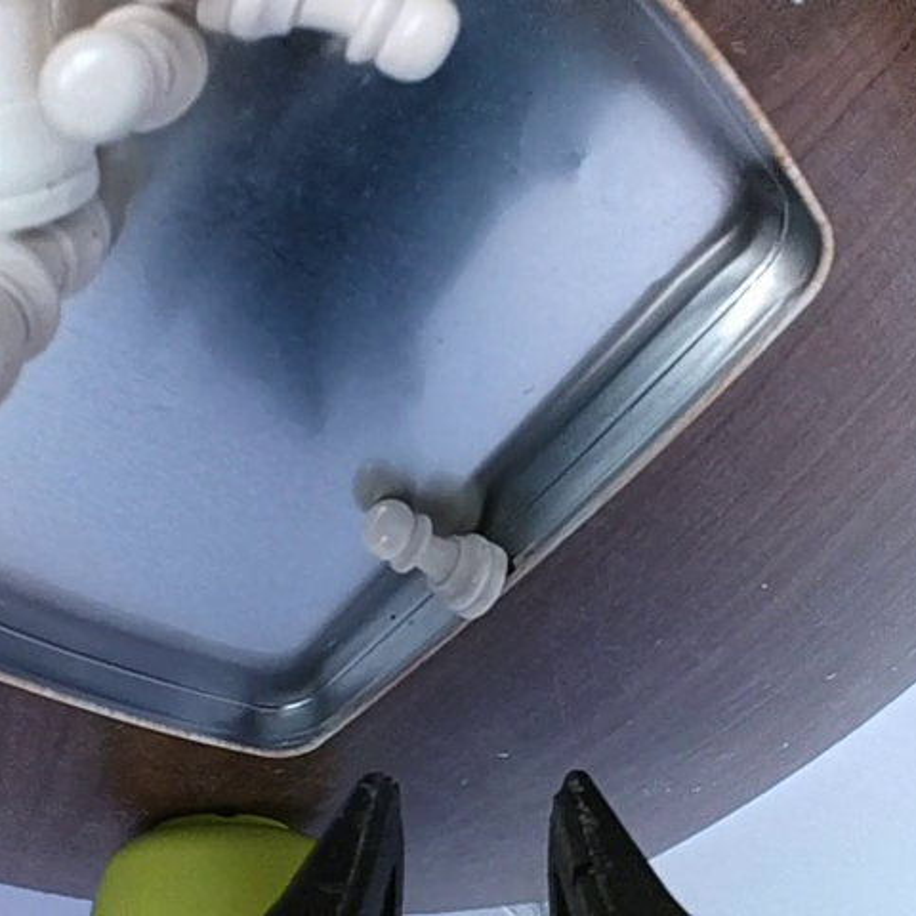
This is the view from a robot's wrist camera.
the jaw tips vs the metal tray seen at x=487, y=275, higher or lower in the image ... lower
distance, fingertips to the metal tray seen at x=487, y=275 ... 3.2 in
